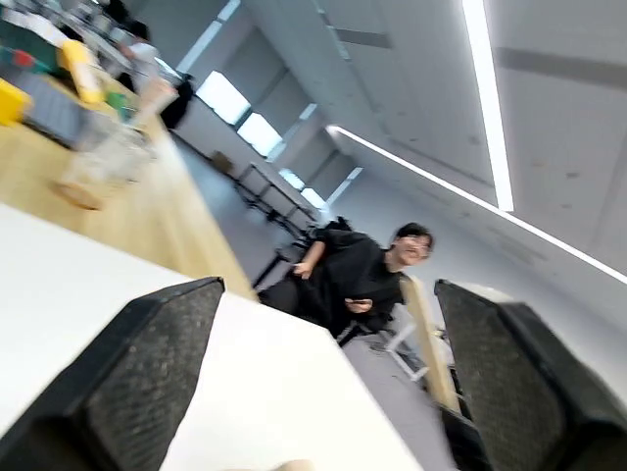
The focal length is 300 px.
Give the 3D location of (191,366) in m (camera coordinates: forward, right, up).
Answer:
(0.080, -0.035, -0.029)

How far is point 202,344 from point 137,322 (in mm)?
29

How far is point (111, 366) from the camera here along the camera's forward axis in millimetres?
51

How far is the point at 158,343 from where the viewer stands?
6.3 cm

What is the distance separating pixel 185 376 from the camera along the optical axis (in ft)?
0.251

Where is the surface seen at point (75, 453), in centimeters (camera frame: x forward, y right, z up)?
(4.7, -4.0, -3.1)

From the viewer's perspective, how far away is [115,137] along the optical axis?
44.1 centimetres

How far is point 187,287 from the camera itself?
0.077m

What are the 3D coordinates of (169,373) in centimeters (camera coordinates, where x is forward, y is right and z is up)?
(6.8, -3.5, -2.6)

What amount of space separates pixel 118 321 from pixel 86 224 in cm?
46.5

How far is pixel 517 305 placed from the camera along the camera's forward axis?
0.067 metres

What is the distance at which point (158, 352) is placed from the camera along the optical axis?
63 millimetres

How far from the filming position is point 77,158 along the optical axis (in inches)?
16.98

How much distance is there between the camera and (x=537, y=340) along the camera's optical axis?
5.7cm

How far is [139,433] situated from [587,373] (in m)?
0.084
